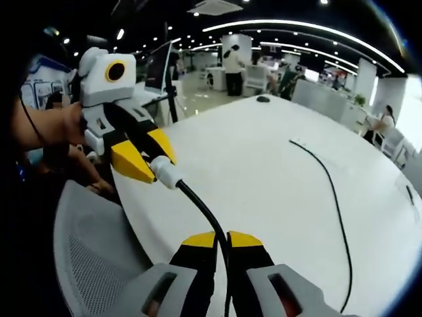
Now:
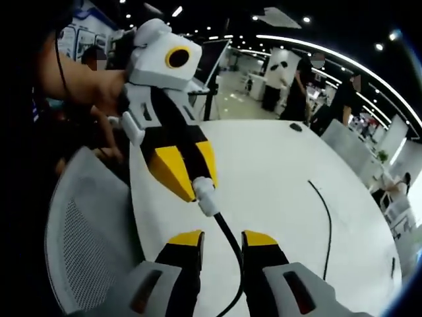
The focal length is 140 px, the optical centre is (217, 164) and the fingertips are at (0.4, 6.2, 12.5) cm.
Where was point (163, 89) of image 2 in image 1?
[113, 102]
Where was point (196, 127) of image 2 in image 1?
[147, 121]
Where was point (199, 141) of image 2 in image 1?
[150, 130]
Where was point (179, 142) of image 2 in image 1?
[132, 137]
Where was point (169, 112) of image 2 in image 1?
[121, 117]
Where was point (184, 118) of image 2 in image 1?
[135, 117]
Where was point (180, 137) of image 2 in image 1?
[133, 133]
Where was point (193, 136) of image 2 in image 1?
[144, 128]
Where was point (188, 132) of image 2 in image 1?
[140, 127]
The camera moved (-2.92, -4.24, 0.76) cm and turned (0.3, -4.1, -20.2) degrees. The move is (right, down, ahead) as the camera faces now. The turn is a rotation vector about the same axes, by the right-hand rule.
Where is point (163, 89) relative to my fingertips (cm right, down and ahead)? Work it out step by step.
In image 1: (113, 102)
Lens distortion: too large to triangulate
Estimated depth ≈ 13.2 cm
Right of the camera ≈ -6.0 cm
Down from the camera ≈ -8.4 cm
Offset = (right, down, depth) − fingertips = (-6.0, -8.4, 13.2) − (0.4, 6.2, 12.5) = (-6.4, -14.6, 0.7) cm
If I closed now, would that point be between the fingertips? no
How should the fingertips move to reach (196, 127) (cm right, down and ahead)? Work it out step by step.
In image 1: (147, 121)
Lens distortion: too large to triangulate
Estimated depth ≈ 14.2 cm
Right of the camera = (x − centre x) × depth ÷ focal length = (196 − 217) × 14.2 ÷ 140 = -2.1 cm
Down from the camera = (y − centre y) × depth ÷ focal length = (127 − 164) × 14.2 ÷ 140 = -3.8 cm
Offset = (right, down, depth) − fingertips = (-2.1, -3.8, 14.2) − (0.4, 6.2, 12.5) = (-2.5, -10.0, 1.7) cm
If I closed now, would that point be between the fingertips? no
